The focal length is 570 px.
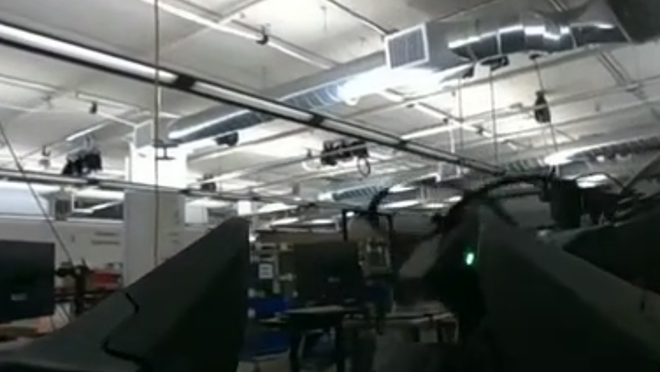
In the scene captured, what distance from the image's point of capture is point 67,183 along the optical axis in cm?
543.7

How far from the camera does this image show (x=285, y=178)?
5.97m

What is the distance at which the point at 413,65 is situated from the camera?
13.226 feet

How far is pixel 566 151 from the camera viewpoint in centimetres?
546.8

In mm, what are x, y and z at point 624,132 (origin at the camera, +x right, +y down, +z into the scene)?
(2720, -502, 5290)

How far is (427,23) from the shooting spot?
4.02 m

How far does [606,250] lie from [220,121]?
199.64 inches

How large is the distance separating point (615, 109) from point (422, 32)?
2379 mm

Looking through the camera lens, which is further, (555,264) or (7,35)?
(7,35)

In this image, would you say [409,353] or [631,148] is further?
[631,148]

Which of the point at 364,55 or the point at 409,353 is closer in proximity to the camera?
the point at 409,353

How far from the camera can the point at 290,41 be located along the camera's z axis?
427.4 cm

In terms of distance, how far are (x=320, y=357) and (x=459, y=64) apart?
2.80 m

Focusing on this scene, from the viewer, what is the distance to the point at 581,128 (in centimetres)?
539.5

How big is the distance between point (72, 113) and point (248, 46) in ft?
6.62

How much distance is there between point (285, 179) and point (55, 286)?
9.839ft

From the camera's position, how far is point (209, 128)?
17.836ft

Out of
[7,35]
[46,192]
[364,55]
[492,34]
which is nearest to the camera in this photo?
[7,35]

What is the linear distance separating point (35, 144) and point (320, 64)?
3065 mm

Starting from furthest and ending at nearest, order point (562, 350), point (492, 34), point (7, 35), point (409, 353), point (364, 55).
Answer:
point (364, 55) > point (492, 34) > point (7, 35) > point (409, 353) > point (562, 350)

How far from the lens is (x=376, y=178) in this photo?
232.38 inches

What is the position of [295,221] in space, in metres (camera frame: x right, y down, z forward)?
(-0.355, 0.359, 5.878)

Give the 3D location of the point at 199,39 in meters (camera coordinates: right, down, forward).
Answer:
(-0.965, -1.083, 4.100)
